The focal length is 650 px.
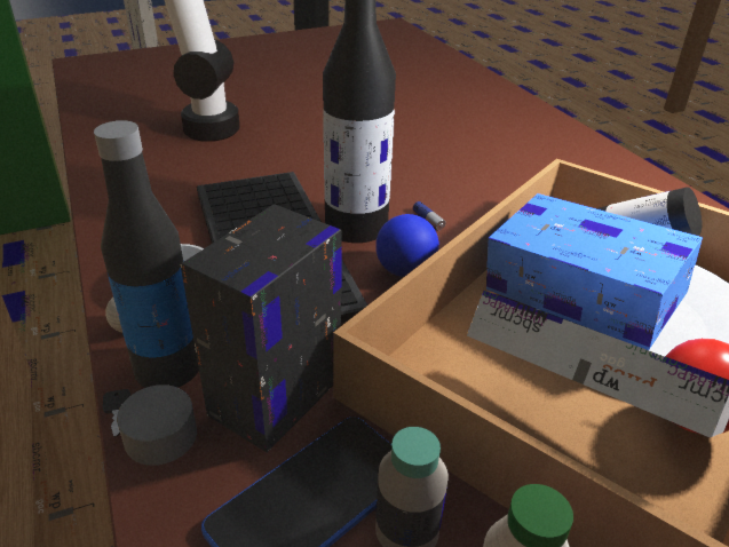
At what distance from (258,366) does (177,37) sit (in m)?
0.624

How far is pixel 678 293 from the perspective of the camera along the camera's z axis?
0.595 metres

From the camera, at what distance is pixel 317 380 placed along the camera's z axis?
542mm

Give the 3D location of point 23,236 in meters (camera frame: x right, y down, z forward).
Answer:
(-1.147, -0.125, 2.140)

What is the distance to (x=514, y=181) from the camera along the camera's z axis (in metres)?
0.884

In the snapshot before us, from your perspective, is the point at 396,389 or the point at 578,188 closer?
the point at 396,389

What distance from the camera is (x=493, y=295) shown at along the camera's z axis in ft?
1.616

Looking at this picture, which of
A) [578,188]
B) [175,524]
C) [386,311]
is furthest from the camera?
[578,188]

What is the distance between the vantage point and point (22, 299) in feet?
6.145

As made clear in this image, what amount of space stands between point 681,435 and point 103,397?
1.572 feet

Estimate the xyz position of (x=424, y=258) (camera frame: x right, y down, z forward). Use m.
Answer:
(0.060, -0.016, 0.667)

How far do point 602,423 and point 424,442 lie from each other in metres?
0.206

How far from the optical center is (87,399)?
1.568 metres

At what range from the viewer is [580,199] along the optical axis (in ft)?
2.527

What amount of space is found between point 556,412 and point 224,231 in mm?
405

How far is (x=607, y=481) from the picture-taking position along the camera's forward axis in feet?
1.354

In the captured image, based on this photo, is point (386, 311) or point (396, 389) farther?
point (386, 311)
